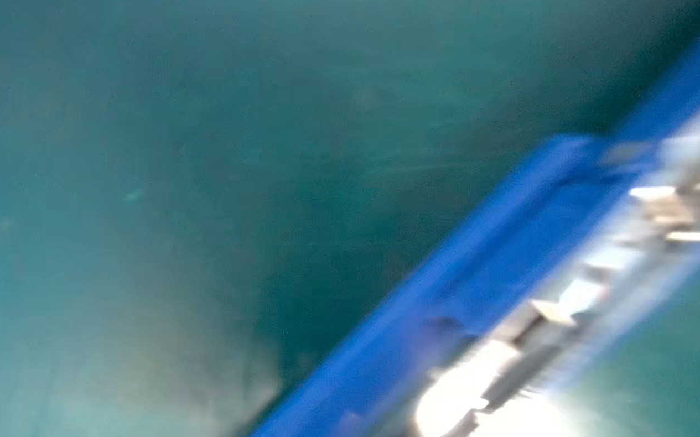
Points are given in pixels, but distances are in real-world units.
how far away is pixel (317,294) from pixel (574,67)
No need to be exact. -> About 79 millimeters
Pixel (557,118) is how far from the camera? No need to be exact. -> About 100 millimeters
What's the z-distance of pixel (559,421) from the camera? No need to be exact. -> About 108 millimeters
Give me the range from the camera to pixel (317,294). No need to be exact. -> About 102 millimeters
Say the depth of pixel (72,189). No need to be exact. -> About 96 millimeters
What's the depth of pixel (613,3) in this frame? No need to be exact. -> About 98 millimeters
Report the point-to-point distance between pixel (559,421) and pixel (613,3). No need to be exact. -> About 99 millimeters
